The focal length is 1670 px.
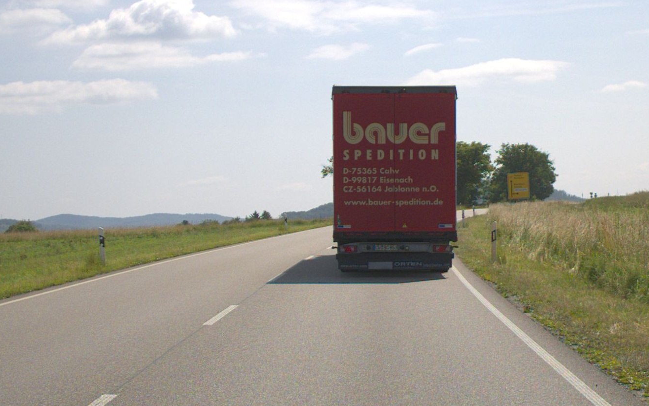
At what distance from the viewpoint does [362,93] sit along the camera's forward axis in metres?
33.5

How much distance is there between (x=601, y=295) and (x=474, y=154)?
703 cm

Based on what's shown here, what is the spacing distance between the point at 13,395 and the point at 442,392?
3.53 m

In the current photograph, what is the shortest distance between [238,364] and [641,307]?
9.60 meters

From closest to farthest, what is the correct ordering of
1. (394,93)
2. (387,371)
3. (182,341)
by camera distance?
(387,371) → (182,341) → (394,93)

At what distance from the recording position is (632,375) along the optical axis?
50.6 feet

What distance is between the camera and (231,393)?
1361 cm

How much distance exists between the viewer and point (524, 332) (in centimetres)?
2019

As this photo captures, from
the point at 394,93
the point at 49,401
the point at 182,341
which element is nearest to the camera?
the point at 49,401

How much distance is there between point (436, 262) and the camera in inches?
1328

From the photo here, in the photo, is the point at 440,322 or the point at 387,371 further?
the point at 440,322

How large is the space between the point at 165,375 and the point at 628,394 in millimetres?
4138

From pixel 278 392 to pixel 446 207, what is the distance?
2014 centimetres

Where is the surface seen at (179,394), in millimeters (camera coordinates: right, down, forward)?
(-1181, 1549, 13656)

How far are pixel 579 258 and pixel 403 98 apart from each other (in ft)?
20.9

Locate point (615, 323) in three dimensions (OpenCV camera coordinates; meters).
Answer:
(3.67, 1.51, 21.05)

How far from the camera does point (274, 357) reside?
1694 centimetres

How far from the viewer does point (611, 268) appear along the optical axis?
29.8 meters

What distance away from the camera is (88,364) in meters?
16.2

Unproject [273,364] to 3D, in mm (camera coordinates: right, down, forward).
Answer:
(-497, 1553, 16195)

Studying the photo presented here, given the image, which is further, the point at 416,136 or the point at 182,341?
the point at 416,136

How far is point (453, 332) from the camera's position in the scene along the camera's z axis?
65.8ft

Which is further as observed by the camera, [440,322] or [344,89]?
[344,89]
